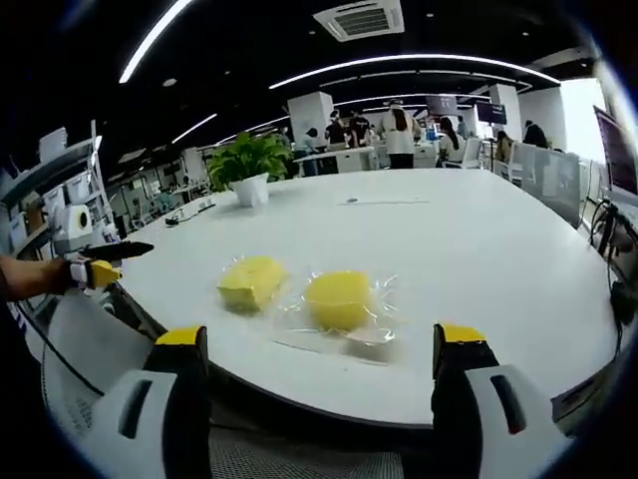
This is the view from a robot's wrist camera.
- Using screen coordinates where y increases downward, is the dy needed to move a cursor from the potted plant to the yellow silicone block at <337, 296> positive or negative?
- Positive
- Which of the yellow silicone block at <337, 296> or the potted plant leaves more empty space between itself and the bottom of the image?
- The potted plant
